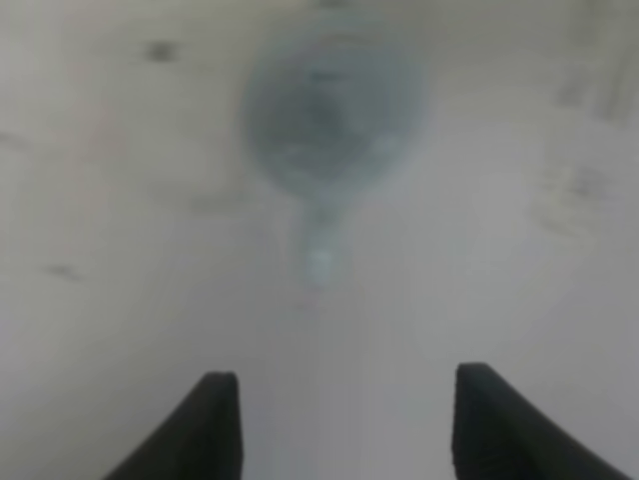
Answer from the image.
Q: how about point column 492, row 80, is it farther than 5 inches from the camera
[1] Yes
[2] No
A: 1
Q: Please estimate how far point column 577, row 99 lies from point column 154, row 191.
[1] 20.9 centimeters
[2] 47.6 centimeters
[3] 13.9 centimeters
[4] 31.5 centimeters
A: 1
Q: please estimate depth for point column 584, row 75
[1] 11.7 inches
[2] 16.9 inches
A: 1
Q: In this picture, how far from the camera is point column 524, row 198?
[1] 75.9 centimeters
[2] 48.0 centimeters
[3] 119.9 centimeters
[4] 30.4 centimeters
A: 4
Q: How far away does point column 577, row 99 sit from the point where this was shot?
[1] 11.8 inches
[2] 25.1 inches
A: 1
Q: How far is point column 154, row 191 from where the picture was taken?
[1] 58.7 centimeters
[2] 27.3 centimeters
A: 2
